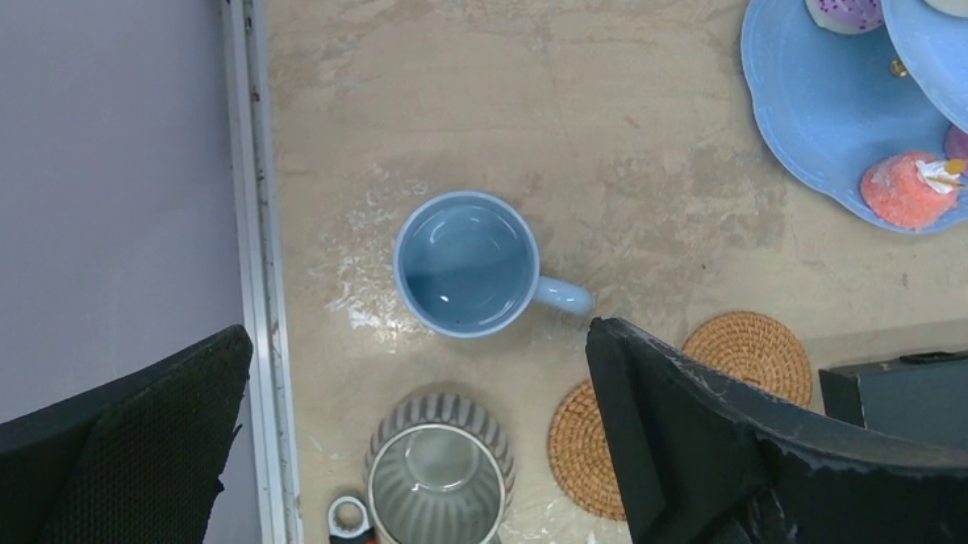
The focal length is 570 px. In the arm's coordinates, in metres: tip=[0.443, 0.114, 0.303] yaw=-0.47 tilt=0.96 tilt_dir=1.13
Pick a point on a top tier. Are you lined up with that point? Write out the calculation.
Top tier: at (950, 47)
Going straight down, the gripper lands at: (455, 316)
Offset right in the image ≈ 0.296 m
Offset up in the image ≈ 0.162 m
Image right, in the arm's axes = (cos(yaw), sin(yaw)) = (cos(-0.47), sin(-0.47)) = (0.892, -0.453)
Image up, in the arm's axes = (-sin(yaw), cos(yaw)) = (0.453, 0.892)
Move = offset right * image right + offset up * image up = 0.296 * (0.892, -0.453) + 0.162 * (0.453, 0.892) = (0.337, 0.010) m
New position = tip + move = (0.443, 0.114) + (0.337, 0.010) = (0.780, 0.124) m
Length of the move = sqrt(0.337^2 + 0.010^2) = 0.337 m
Lined up (within 0.02 m)? 0.337 >= 0.02, so no
